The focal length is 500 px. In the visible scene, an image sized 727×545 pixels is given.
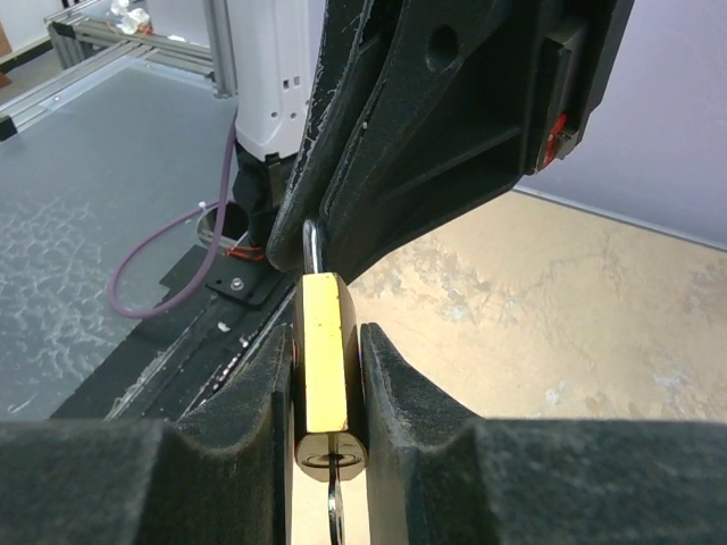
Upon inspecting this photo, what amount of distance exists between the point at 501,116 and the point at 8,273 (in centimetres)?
57.2

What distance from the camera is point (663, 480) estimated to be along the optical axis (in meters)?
0.033

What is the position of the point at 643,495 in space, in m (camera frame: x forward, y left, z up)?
(0.032, -0.018, -0.014)

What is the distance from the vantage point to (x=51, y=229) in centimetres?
56.6

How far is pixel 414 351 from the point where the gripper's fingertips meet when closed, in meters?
0.351

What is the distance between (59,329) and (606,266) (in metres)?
0.596

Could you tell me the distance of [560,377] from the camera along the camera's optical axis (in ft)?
1.563

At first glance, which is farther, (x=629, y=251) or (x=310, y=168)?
(x=629, y=251)

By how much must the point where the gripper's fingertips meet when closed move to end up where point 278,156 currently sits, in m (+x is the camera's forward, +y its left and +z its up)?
(0.295, 0.067, 0.123)

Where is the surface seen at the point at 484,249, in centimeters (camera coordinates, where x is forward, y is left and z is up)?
(59.2, -14.2, 2.7)

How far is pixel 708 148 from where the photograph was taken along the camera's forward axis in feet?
1.981

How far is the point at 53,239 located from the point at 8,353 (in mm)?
160

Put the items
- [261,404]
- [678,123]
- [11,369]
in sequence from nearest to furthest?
[261,404] → [11,369] → [678,123]

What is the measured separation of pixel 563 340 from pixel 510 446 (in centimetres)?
51.5

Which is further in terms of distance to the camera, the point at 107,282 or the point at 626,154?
the point at 626,154

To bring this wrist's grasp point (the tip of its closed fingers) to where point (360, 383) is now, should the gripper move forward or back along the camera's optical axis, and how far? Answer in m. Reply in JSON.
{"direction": "back", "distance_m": 0.054}

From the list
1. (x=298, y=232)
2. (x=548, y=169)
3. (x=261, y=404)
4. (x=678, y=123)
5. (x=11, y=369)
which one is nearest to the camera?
(x=261, y=404)

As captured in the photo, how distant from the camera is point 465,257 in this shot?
582mm

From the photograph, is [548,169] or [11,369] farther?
[548,169]

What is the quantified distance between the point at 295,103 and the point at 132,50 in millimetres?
660

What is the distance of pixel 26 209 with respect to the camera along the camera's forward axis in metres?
0.589

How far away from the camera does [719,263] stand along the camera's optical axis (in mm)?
595

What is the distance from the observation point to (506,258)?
58.3cm

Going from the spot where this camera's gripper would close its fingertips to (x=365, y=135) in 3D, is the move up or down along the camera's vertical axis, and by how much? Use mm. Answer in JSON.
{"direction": "up", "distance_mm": 54}

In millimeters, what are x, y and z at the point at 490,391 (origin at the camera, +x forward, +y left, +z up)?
(463, -117, -110)

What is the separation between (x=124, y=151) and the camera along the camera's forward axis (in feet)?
2.233

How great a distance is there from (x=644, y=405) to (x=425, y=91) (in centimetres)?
45.1
